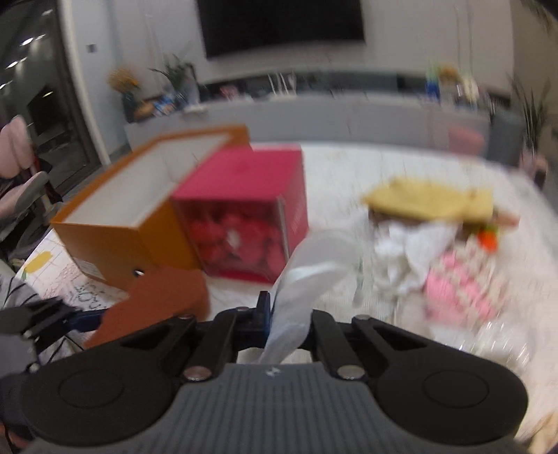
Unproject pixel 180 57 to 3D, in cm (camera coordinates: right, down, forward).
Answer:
(-83.2, -156.7, 179.7)

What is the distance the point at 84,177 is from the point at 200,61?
1.575 metres

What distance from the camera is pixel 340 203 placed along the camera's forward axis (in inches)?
15.05

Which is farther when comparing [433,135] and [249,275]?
[433,135]

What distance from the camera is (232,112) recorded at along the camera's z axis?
5.855 ft

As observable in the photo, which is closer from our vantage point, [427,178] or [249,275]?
[249,275]

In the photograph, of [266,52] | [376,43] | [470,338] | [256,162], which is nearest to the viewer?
[470,338]

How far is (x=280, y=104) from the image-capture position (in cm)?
163.5

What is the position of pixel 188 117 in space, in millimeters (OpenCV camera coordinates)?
(-717, -981, 1918)

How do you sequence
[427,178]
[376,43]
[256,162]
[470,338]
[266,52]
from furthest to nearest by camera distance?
[266,52]
[376,43]
[427,178]
[256,162]
[470,338]

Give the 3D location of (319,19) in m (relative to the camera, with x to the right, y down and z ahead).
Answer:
(0.284, -1.419, 1.259)

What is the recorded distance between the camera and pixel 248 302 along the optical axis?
278 mm

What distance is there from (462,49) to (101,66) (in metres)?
3.125

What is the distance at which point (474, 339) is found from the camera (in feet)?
0.601

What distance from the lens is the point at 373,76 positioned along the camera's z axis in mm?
1504

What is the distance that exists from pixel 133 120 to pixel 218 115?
1071mm

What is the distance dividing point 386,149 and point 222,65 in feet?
6.100

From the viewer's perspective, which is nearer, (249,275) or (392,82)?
(249,275)

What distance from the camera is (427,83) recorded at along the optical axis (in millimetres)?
1369

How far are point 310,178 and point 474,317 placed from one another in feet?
1.121

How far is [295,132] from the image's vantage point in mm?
1733

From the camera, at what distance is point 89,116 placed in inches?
74.45

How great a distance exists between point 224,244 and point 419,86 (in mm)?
1884
